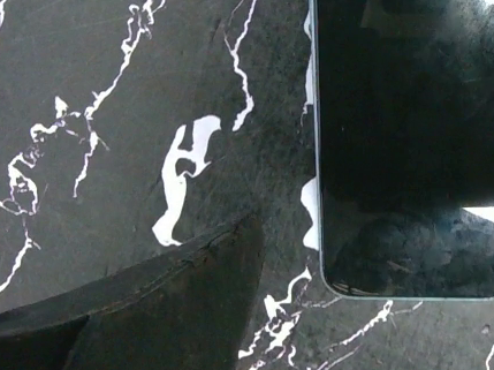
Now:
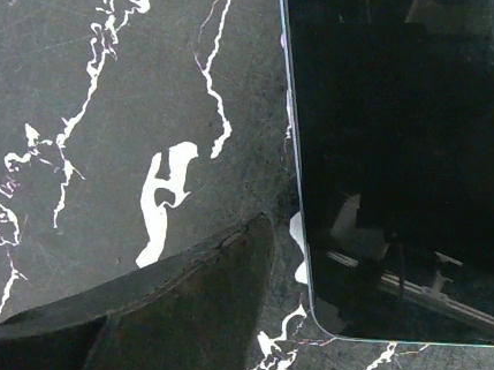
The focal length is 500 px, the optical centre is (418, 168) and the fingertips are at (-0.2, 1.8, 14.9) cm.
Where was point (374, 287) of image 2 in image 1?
[378, 248]
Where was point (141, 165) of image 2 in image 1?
[165, 136]
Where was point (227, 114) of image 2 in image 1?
[250, 90]
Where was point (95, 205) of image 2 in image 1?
[116, 175]
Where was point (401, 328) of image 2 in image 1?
[401, 285]
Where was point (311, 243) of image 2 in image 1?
[323, 208]
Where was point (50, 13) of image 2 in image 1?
out of view
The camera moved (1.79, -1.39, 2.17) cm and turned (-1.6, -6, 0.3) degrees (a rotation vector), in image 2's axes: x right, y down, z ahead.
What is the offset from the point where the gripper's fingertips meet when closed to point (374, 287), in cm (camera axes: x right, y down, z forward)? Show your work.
Same point in image 1: (378, 248)
Lens distortion: small
Without the rotation = (378, 248) rotated by (1.6, 6, -0.3) degrees = (431, 234)
Disparity in x = 431 - 374 = 57 px
Pixels from centre = 431 - 418 = 13 px
Depth = (focal length * move right - pixels from centre * move ahead) / disparity = (500 * 1.79 - 13 * 2.17) / 57 = (895 - 28.21) / 57 = 866.79 / 57 = 15.2 cm
Right of the camera = (x - centre x) * depth / focal length = (374 - 418) * 15.2 / 500 = -1.3 cm
Down from the camera = (y - centre y) * depth / focal length = (287 - 168) * 15.2 / 500 = 3.6 cm
Offset = (right, down, depth) - fingertips = (-1.3, 3.6, 15.2) - (-0.2, 1.8, 14.9) = (-1.1, 1.8, 0.3) cm
Between the fingers? maybe
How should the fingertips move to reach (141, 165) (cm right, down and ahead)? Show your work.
Same point in image 1: (165, 136)
Lens distortion: small
Without the rotation = (165, 136) rotated by (1.6, 6, -0.3) degrees = (227, 125)
Disparity in x = 227 - 141 = 86 px
Pixels from centre = 227 - 418 = -191 px
Depth = (focal length * move right - pixels from centre * move ahead) / disparity = (500 * 1.79 - (-191) * 2.17) / 86 = (895 - (-414.47)) / 86 = 1309.47 / 86 = 15.2 cm
Right of the camera = (x - centre x) * depth / focal length = (141 - 418) * 15.2 / 500 = -8.4 cm
Down from the camera = (y - centre y) * depth / focal length = (165 - 168) * 15.2 / 500 = -0.1 cm
Offset = (right, down, depth) - fingertips = (-8.4, -0.1, 15.2) - (-0.2, 1.8, 14.9) = (-8.2, -1.9, 0.3) cm
Between the fingers? no
